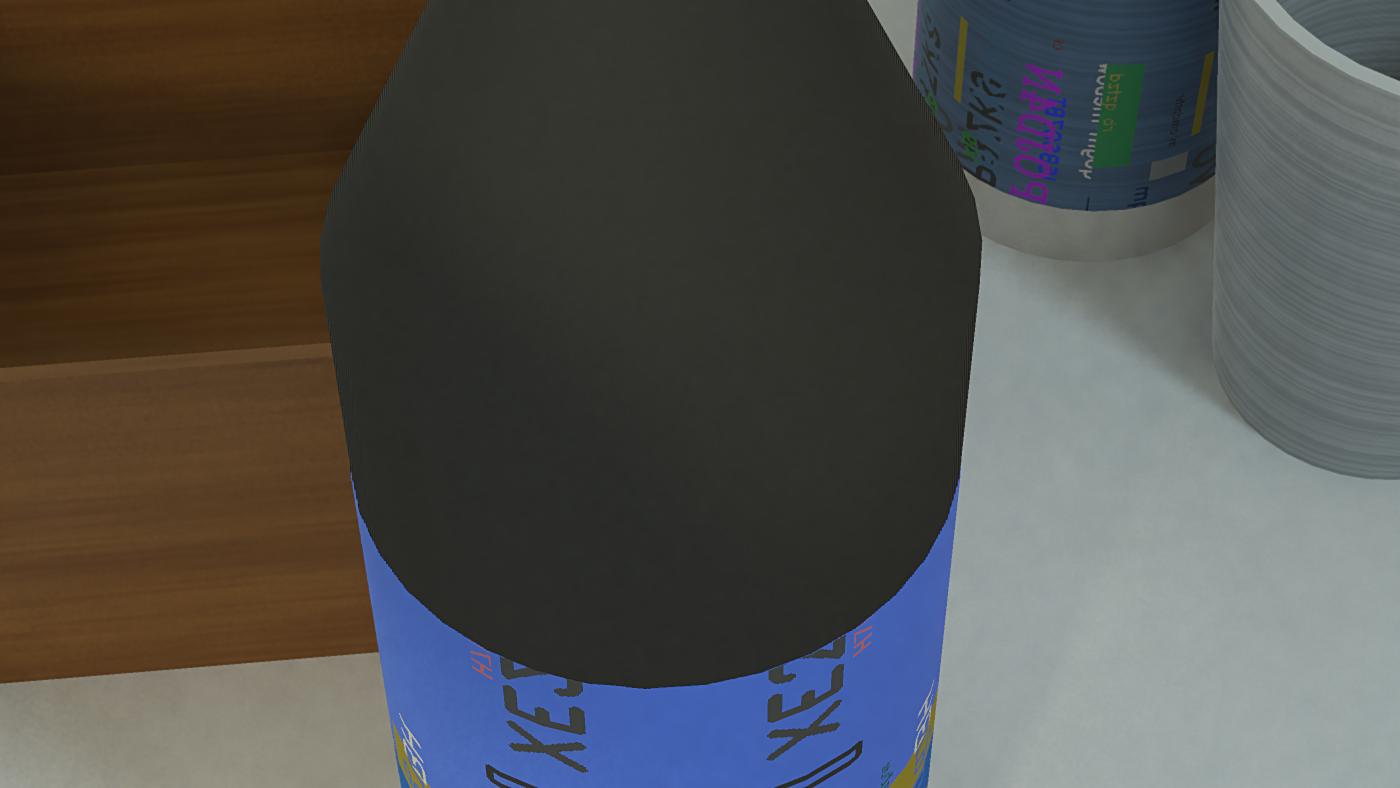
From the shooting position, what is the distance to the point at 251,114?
23.21 inches

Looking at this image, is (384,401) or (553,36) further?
(384,401)

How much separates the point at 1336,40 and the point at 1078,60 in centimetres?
4.8

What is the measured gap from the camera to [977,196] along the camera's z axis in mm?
582

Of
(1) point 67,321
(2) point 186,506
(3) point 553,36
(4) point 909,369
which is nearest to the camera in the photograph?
(3) point 553,36

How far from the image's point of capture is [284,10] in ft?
1.866

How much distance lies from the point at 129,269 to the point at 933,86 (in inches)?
6.36

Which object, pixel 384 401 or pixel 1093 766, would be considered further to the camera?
pixel 1093 766

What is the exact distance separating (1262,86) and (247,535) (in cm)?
18.4

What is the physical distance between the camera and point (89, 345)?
22.36 inches

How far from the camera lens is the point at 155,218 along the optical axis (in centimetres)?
58.9

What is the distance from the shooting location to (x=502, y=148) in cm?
30.1

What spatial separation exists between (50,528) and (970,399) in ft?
0.579

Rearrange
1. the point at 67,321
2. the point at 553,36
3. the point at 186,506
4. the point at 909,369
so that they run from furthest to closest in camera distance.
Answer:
the point at 67,321, the point at 186,506, the point at 909,369, the point at 553,36

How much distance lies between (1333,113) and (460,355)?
0.207m

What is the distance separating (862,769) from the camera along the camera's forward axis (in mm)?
377

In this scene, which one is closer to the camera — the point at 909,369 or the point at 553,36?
the point at 553,36

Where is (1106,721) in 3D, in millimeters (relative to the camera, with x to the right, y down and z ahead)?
(71, 57, 517)

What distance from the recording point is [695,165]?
29.8cm

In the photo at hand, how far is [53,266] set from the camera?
0.581 m

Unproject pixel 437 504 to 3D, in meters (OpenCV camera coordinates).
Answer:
(-0.029, 0.012, 0.330)

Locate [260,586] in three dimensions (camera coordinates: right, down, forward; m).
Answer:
(-0.076, 0.033, 0.508)

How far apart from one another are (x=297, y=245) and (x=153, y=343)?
3.6 cm
